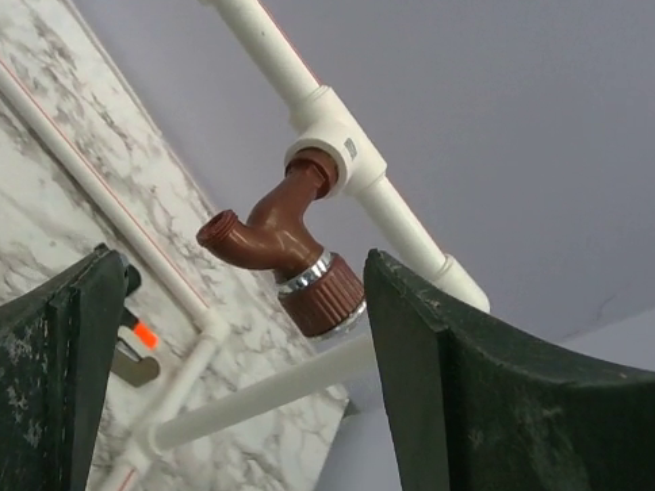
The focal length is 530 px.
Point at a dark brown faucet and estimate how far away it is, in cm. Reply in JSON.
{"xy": [320, 290], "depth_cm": 23.7}
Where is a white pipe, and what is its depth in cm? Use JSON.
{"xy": [332, 367], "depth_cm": 38.8}
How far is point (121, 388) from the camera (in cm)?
56.7
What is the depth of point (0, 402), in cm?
8.0
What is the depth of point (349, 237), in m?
0.791
